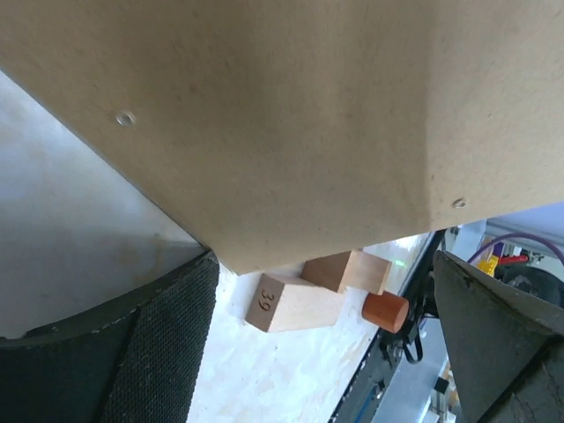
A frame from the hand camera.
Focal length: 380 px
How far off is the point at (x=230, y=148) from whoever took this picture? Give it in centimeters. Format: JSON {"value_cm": 10.4}
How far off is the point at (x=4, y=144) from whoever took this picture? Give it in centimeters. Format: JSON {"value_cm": 9.2}
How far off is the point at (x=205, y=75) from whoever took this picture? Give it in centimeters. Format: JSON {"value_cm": 8.6}
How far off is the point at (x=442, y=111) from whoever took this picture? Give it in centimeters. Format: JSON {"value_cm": 8.6}
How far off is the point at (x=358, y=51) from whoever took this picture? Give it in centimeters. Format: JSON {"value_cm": 7.7}
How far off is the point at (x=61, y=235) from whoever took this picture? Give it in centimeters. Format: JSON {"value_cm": 10.8}
